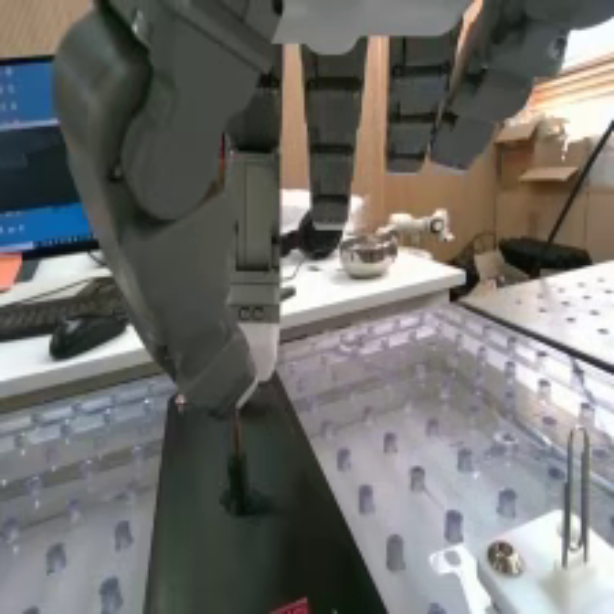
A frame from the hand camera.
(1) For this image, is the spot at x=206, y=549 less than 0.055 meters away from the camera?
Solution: nope
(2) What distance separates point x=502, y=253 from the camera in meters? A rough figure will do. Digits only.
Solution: 2.4
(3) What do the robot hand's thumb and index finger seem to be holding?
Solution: A thin, dark, rod-like object
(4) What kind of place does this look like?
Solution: A robotics lab or workshop
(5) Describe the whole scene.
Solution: A grey robotic hand reaches down over a dark panel, with clear plastic covered in small pegs on both sides of it. Behind it is a white desk with a monitor, keyboard, mouse and a shiny metal bowl. Cardboard boxes sit near a bright window on the right, and a white block with metal parts is in the lower right corner.
